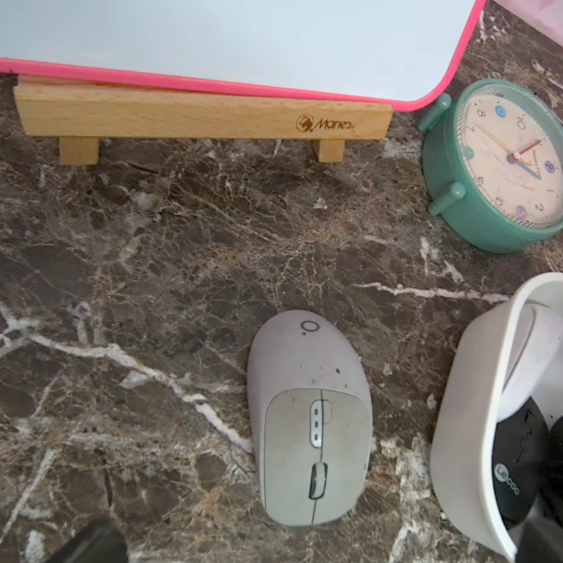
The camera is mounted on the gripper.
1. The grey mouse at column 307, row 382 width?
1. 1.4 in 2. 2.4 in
2.
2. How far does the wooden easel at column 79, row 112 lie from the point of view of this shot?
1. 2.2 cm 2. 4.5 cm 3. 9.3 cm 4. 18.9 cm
4.
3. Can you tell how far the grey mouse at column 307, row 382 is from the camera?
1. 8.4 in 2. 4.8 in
1.
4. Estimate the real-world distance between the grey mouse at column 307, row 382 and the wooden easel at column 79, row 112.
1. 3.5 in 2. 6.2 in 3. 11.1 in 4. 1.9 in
2.
